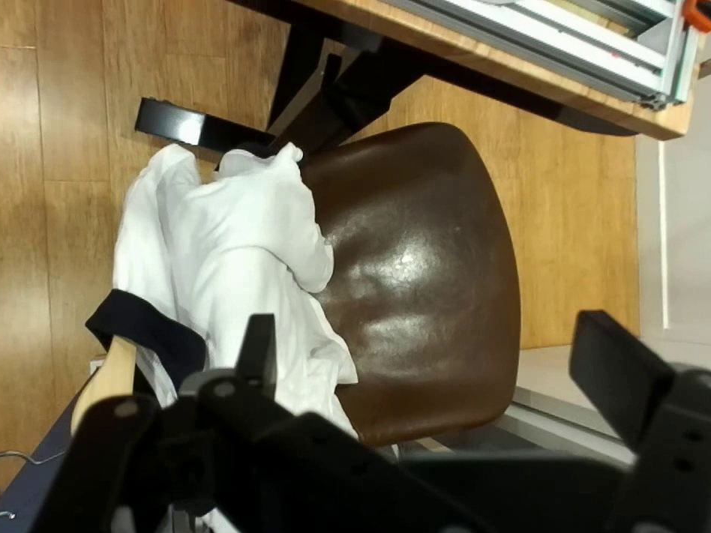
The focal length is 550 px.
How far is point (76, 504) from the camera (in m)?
0.083
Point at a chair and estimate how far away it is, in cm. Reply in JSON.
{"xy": [427, 278], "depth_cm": 97.3}
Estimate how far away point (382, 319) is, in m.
0.955
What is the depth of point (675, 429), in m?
0.092
